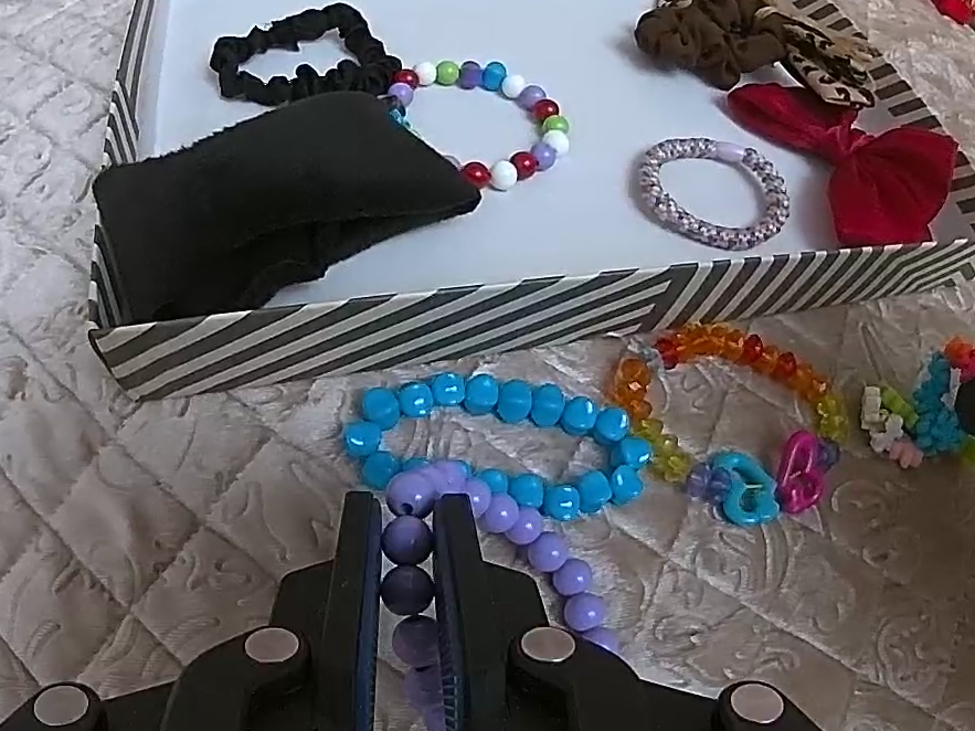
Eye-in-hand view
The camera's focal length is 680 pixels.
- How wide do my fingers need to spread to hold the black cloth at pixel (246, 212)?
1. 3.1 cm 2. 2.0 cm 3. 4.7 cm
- 3.
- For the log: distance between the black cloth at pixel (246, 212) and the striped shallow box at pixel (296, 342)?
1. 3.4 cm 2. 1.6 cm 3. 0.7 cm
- 1.
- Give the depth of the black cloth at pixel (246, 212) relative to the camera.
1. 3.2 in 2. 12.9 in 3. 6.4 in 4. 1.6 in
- 3.
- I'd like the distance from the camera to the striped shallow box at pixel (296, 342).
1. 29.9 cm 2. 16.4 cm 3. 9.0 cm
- 2.
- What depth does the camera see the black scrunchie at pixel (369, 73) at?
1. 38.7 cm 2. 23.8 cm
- 2.
